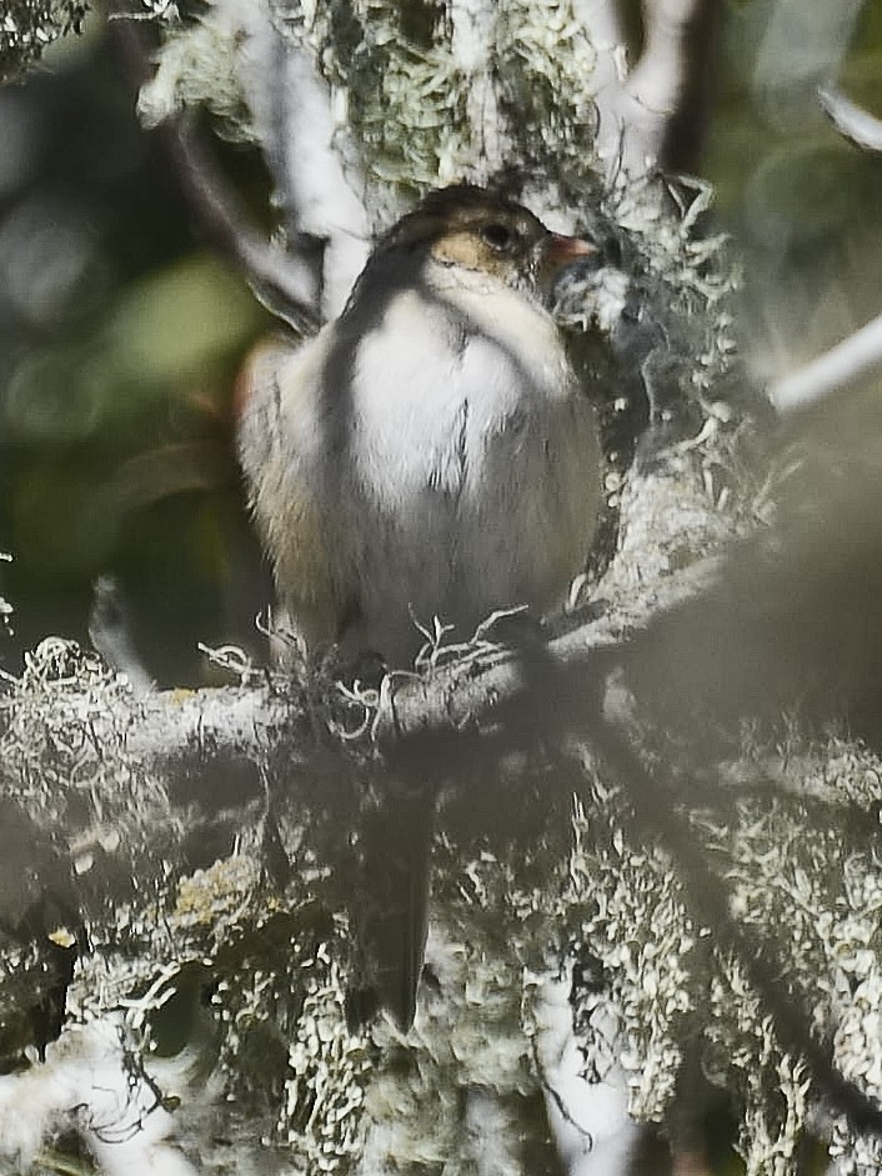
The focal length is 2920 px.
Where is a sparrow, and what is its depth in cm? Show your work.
Position in the image: (426, 471)
Edges: (395, 1015), (464, 184)
Span in the image = √((464 - 395)² + (1015 - 184)²) = 834 px
Physical span ≈ 12.5 cm
Depth = focal length × physical span / span in the image = 2920 × 12.5 / 834 = 43.8 cm
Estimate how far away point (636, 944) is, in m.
0.46
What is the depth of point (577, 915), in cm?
46.5
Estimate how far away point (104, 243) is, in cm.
57.1
